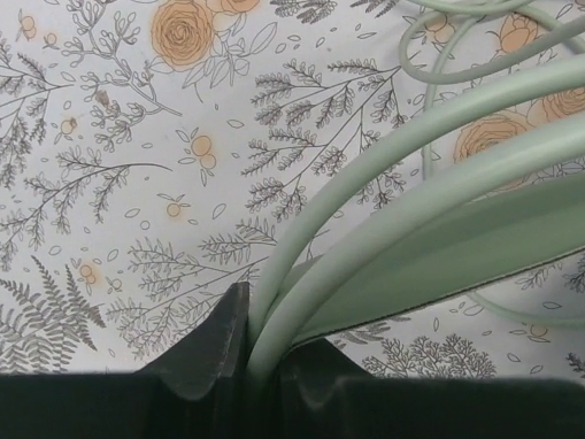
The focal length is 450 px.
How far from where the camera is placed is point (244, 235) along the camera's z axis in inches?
10.37

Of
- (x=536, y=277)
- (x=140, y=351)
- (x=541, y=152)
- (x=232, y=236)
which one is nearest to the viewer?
(x=541, y=152)

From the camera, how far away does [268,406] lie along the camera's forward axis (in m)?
0.09

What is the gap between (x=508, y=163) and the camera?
0.07 metres

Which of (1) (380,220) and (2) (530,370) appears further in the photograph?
(2) (530,370)

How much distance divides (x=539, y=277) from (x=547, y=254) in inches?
6.45

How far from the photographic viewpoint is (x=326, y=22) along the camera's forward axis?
241 mm

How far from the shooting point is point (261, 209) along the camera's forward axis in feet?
0.85

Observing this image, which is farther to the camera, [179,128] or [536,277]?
[179,128]

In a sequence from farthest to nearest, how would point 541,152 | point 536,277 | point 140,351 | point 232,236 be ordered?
point 140,351 > point 232,236 > point 536,277 > point 541,152

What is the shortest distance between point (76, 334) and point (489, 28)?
1.004 ft

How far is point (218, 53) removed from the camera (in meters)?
0.26

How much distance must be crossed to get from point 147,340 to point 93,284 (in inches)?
2.06

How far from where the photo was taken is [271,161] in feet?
0.84

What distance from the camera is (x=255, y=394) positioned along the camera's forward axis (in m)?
0.09

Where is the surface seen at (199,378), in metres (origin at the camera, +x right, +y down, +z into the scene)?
(-0.015, 0.026, 0.072)

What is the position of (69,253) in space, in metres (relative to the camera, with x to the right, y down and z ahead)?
(-0.149, 0.023, 0.291)

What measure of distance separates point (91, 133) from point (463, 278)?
10.05 inches

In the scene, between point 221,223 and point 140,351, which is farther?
point 140,351

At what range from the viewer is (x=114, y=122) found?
0.898ft

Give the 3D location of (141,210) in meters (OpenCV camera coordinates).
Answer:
(-0.094, -0.005, 0.276)

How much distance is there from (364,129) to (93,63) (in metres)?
0.17

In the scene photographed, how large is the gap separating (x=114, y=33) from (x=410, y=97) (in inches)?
6.96
